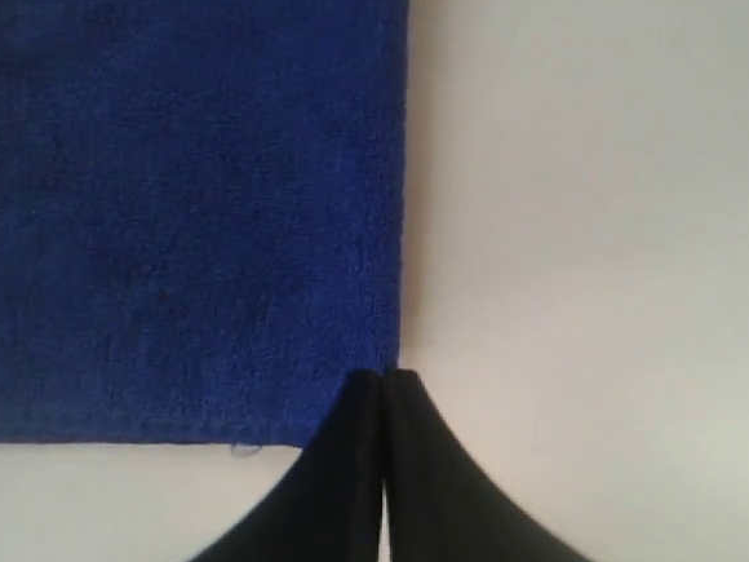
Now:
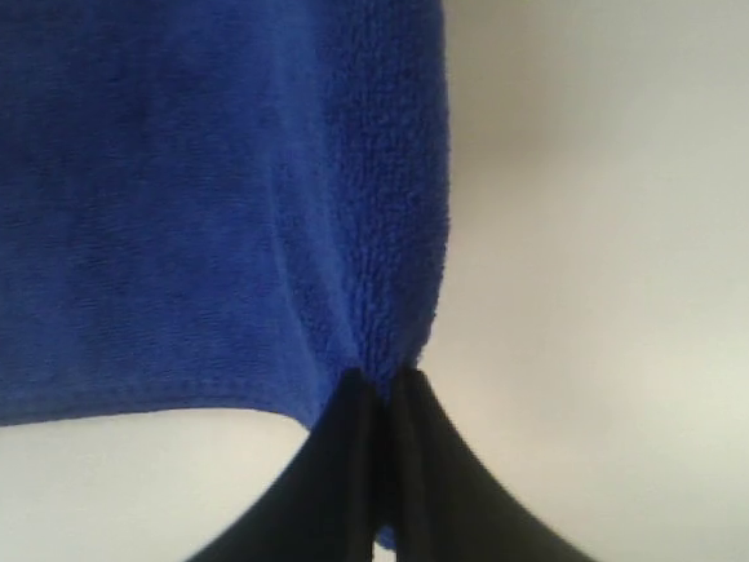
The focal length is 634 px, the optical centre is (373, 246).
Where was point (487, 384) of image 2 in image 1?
[587, 499]
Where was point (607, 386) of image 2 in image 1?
[734, 504]
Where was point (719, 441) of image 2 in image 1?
out of view
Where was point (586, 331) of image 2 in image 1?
[708, 436]
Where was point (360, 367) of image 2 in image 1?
on the gripper
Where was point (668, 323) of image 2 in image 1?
out of view
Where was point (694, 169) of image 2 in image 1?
out of view
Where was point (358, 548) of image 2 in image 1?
on the gripper
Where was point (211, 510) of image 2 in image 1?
out of view
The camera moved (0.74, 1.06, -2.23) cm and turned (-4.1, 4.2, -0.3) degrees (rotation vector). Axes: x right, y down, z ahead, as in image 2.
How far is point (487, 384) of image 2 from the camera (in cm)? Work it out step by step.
Same point in image 1: (587, 499)
Lens distortion: small
With the camera's turn undone = (587, 499) rotated by (4.1, -4.2, 0.3) degrees = (531, 444)
Disparity in y = 444 − 384 = 60 px
Pixels from centre = 444 − 246 = 198 px
Depth = (focal length × move down − pixels from centre × move ahead) ÷ disparity = (634 × 1.06 − 198 × (-2.23)) ÷ 60 = (672.04 − (-441.54)) ÷ 60 = 1113.58 ÷ 60 = 18.6 cm
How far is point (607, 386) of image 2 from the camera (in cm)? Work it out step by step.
Same point in image 1: (734, 504)
Lens distortion: small
With the camera's turn undone = (734, 504) rotated by (4.1, -4.2, 0.3) degrees = (666, 446)
Disparity in y = 446 − 386 = 60 px
Pixels from centre = 446 − 246 = 200 px
Depth = (focal length × move down − pixels from centre × move ahead) ÷ disparity = (634 × 1.06 − 200 × (-2.23)) ÷ 60 = (672.04 − (-446)) ÷ 60 = 1118.04 ÷ 60 = 18.6 cm
